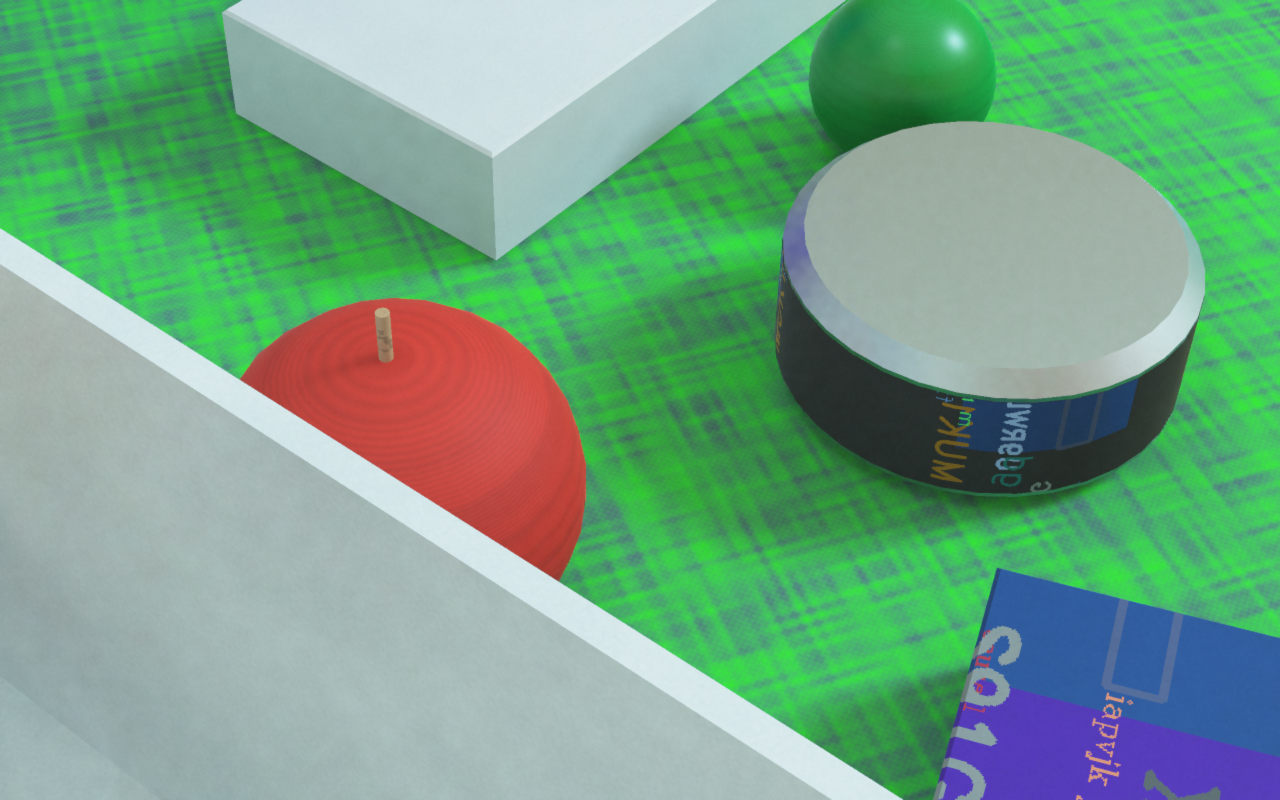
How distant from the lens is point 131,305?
1.524ft

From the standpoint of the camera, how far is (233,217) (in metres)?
0.486

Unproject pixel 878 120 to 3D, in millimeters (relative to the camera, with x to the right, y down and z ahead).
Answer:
(53, -62, 477)

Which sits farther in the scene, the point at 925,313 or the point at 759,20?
the point at 759,20

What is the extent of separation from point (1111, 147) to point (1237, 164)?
0.097 feet

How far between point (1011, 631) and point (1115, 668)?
0.060 feet

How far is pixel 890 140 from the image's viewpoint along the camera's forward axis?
45.4 centimetres

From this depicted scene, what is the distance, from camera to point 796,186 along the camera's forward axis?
498 millimetres

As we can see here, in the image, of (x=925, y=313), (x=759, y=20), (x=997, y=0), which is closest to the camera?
(x=925, y=313)

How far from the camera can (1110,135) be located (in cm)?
51.4

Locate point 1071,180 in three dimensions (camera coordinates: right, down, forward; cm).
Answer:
(8.9, -4.6, 44.5)

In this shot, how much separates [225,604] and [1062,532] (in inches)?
7.22

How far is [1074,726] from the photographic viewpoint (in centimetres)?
35.3

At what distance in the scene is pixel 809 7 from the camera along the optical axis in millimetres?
538

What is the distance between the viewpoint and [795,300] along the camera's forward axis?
42.6 centimetres

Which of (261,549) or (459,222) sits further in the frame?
(459,222)

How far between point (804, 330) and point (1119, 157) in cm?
12.4

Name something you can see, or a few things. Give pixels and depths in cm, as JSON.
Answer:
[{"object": "can", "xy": [986, 308], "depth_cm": 41.6}]
